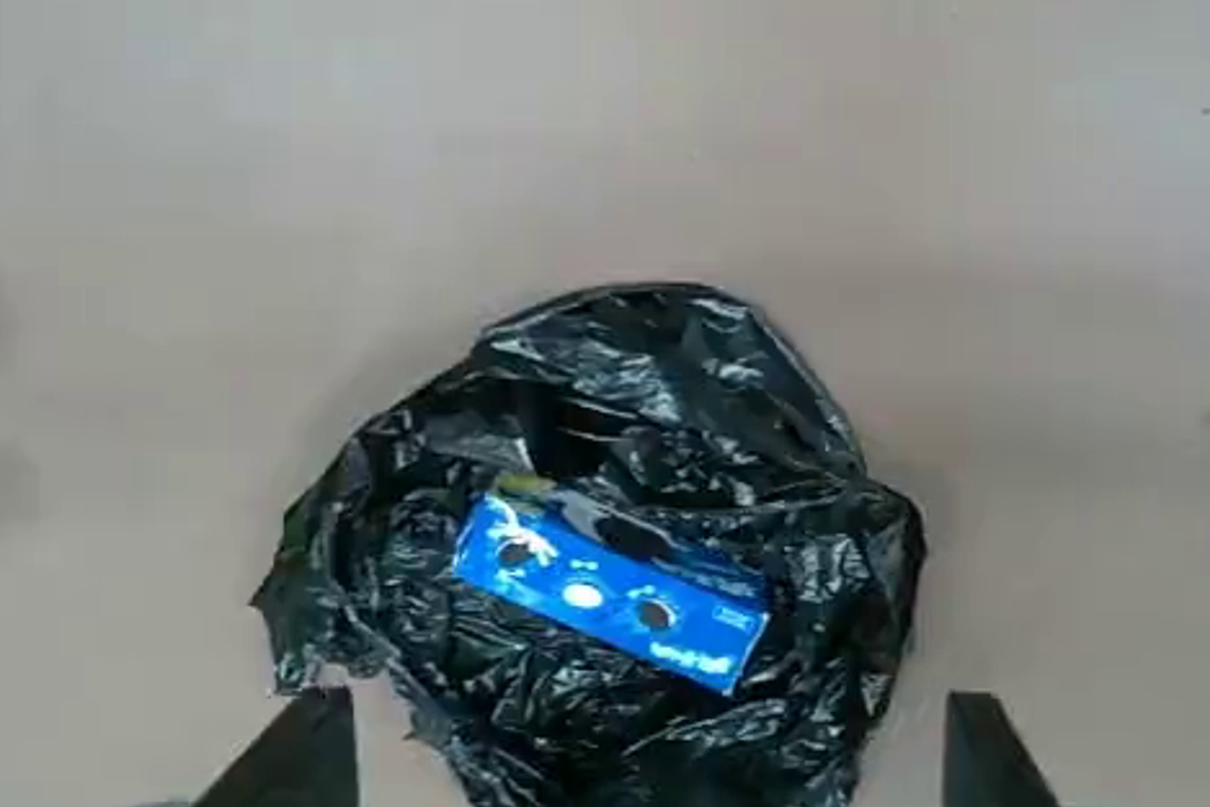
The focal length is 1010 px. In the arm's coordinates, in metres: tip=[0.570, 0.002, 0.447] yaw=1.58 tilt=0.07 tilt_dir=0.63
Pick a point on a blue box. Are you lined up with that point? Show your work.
Blue box: pixel (525, 550)
Spot straight below the gripper: (674, 347)
Offset right in the picture: about -0.086 m
Offset up in the picture: about -0.115 m
Picture right, in the arm's axes = (cos(yaw), sin(yaw)) = (cos(1.58), sin(1.58)) = (-0.009, 1.000)
Picture up, in the arm's axes = (-sin(yaw), cos(yaw)) = (-1.000, -0.009)
Move = offset right * picture right + offset up * picture up = -0.086 * (-0.009, 1.000) + (-0.115) * (-1.000, -0.009) = (0.116, -0.085) m
Goal = tip + move = (0.570, 0.002) + (0.116, -0.085) = (0.686, -0.083) m
Distance to move = sqrt(0.116^2 + (-0.085)^2) = 0.144 m
Lined up (within 0.02 m)? 0.144 >= 0.02, so no
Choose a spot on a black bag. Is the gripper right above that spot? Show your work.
Black bag: pixel (656, 400)
Spot straight below the gripper: (674, 347)
Offset right in the picture: about -0.009 m
Offset up in the picture: about -0.023 m
Picture right, in the arm's axes = (cos(yaw), sin(yaw)) = (cos(1.58), sin(1.58)) = (-0.009, 1.000)
Picture up, in the arm's axes = (-sin(yaw), cos(yaw)) = (-1.000, -0.009)
Move = offset right * picture right + offset up * picture up = -0.009 * (-0.009, 1.000) + (-0.023) * (-1.000, -0.009) = (0.023, -0.009) m
Goal = tip + move = (0.570, 0.002) + (0.023, -0.009) = (0.593, -0.007) m
Distance to move = sqrt(0.023^2 + (-0.009)^2) = 0.025 m
Lined up (within 0.02 m)? 0.025 >= 0.02, so no
